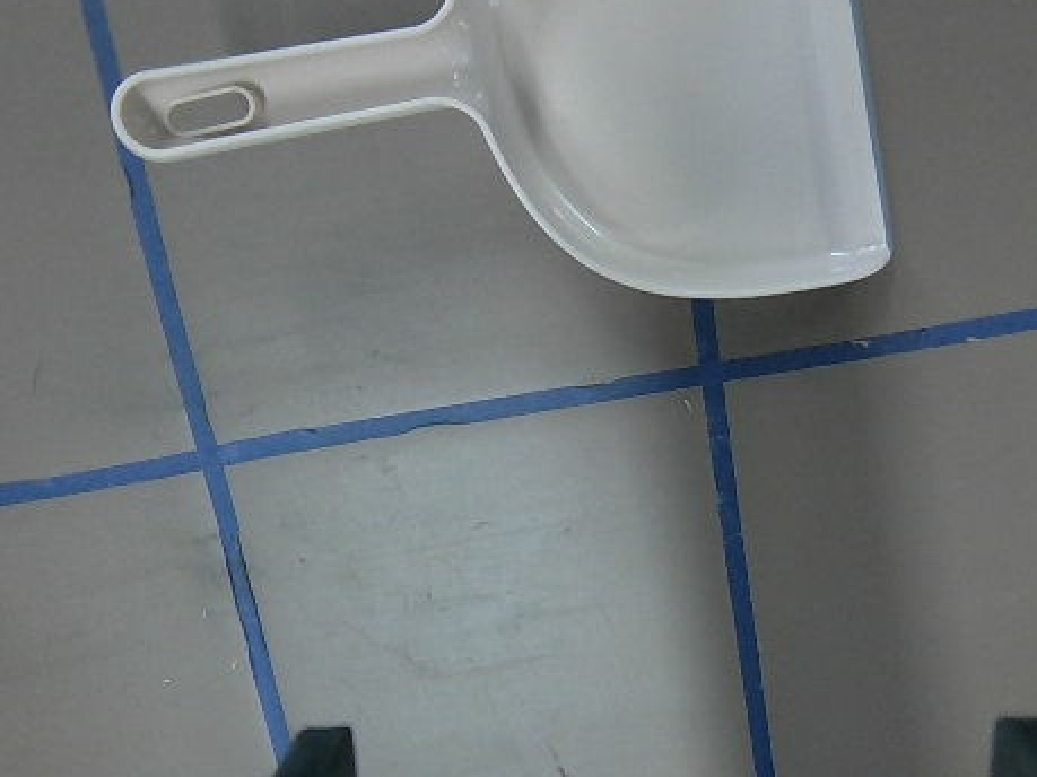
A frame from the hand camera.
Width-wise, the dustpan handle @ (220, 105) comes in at 3.0 cm.
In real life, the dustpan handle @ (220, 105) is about 12.9 cm long.
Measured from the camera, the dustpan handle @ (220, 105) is 37.9 cm away.
